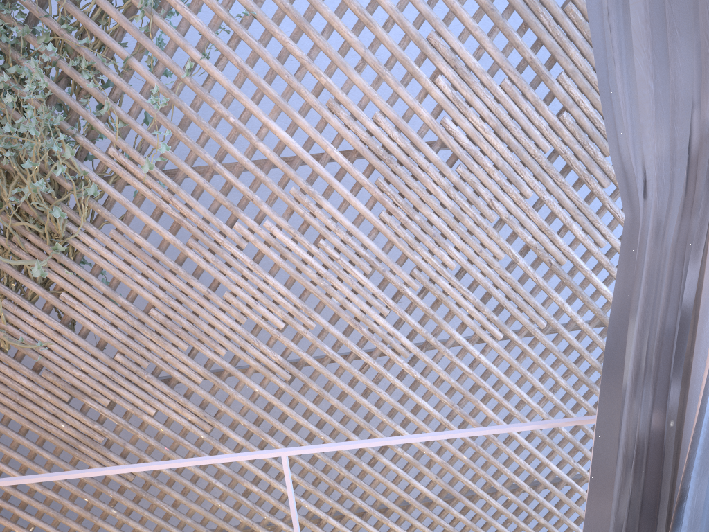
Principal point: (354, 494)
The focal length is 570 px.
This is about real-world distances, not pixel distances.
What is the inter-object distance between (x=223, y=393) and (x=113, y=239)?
5.28 ft

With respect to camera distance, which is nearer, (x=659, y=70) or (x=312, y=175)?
(x=659, y=70)

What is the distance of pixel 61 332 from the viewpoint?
2283 millimetres

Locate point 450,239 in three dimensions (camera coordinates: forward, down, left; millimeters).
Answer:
(2325, -1044, -391)

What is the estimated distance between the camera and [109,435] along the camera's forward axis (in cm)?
247

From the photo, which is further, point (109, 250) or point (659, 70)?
point (109, 250)

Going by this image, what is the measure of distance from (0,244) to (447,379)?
6.08 feet

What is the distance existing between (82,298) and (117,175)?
0.47 meters

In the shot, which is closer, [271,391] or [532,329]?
[532,329]

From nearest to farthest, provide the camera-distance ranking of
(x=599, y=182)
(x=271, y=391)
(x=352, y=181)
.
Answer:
(x=599, y=182), (x=352, y=181), (x=271, y=391)

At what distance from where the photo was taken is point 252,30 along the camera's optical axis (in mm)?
3005

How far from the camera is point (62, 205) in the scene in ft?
6.93

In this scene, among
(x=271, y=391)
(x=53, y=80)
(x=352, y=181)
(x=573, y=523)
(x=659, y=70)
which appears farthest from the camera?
(x=271, y=391)

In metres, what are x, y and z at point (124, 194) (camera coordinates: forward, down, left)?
(3.31, -1.75, 1.34)

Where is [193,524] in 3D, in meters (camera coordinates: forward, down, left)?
(2.68, 0.14, 0.76)

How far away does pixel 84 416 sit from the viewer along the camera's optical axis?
7.97 feet

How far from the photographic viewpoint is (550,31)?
208 centimetres

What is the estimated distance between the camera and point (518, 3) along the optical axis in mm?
2034

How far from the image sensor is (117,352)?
240 centimetres

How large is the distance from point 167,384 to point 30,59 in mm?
1201

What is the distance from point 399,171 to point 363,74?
1.37 meters

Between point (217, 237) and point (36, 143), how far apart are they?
2.09 ft

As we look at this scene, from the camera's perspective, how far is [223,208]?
3349mm
